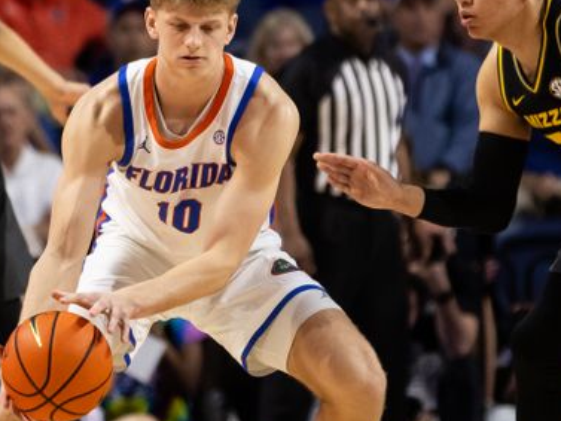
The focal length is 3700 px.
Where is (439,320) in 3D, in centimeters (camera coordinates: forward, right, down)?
(1541, 66, 46)

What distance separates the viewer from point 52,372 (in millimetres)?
8345

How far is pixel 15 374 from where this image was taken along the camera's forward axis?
840cm

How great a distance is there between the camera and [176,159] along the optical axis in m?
9.48

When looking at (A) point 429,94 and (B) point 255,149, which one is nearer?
(B) point 255,149

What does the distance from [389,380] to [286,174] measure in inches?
35.2

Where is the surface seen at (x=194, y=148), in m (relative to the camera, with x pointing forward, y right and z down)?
(9.43, -0.22, -0.16)

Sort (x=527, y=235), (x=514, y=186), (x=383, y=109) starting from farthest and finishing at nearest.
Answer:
(x=527, y=235), (x=383, y=109), (x=514, y=186)

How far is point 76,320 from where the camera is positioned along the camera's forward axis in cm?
845

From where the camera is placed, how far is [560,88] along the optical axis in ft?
31.5

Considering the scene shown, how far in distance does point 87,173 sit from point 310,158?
5605 millimetres

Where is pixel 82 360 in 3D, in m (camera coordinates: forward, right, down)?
(8.33, -0.44, 0.34)

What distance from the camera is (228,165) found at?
9.53m

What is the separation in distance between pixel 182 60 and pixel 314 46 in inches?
216

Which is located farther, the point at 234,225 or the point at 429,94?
the point at 429,94

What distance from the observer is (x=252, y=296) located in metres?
9.68

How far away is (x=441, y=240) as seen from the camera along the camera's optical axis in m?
15.4

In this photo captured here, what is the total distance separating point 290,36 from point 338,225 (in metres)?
1.68

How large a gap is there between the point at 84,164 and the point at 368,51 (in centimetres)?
556

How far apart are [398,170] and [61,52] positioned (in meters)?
4.63

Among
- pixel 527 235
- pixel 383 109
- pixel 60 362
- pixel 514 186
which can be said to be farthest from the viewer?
pixel 527 235

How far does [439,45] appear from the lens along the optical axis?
18710mm
